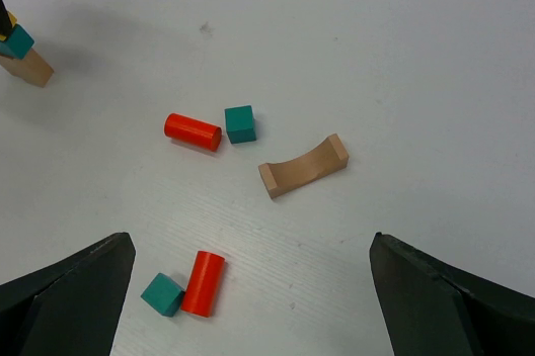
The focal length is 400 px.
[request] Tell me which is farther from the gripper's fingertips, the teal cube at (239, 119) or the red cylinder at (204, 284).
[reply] teal cube
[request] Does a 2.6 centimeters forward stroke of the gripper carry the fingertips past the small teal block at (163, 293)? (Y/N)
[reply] N.
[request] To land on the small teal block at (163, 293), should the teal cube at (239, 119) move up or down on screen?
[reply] down
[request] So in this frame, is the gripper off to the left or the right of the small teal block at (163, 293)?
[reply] right
